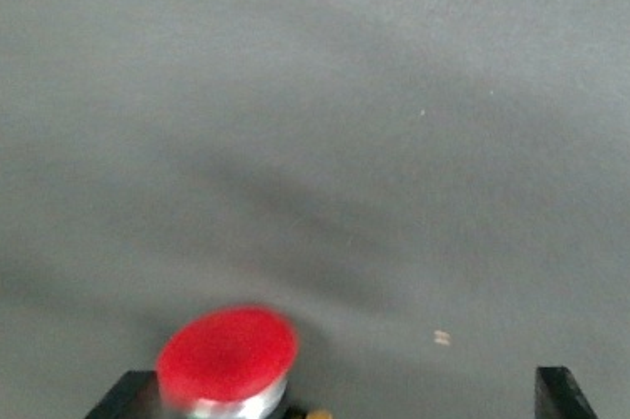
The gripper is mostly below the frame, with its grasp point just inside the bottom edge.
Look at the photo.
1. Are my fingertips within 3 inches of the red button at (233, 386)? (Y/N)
Y
